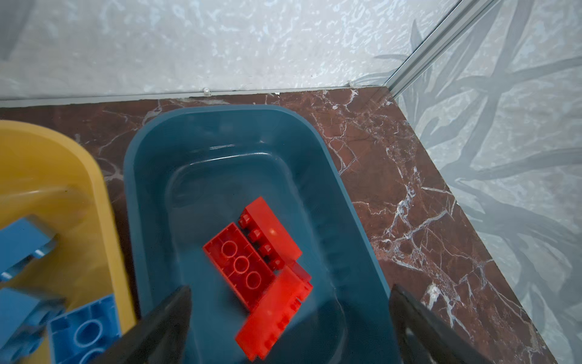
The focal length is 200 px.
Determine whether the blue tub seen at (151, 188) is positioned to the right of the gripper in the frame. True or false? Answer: False.
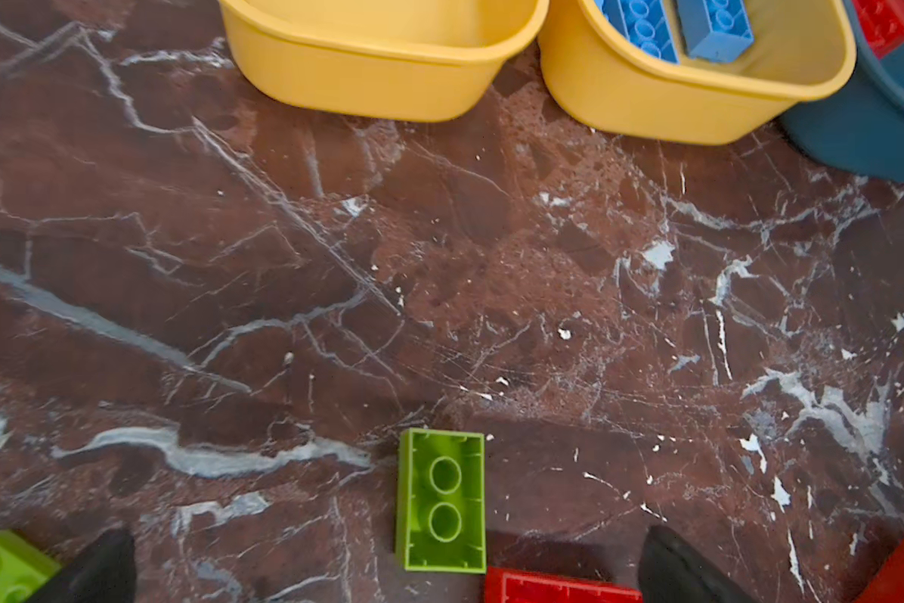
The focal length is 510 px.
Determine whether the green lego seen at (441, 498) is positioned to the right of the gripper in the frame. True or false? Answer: True.
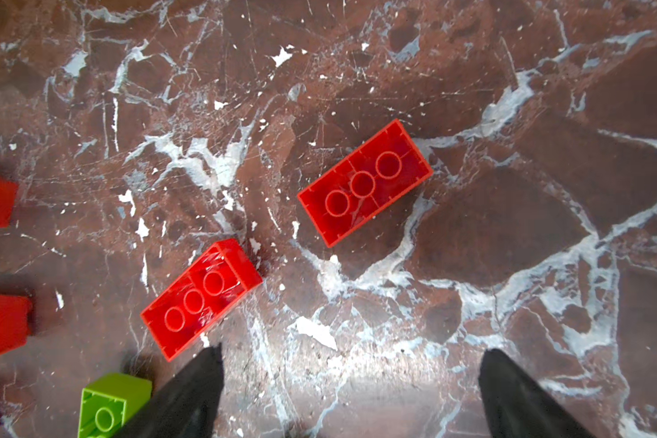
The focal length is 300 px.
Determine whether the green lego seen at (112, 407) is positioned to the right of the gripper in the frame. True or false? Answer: False.
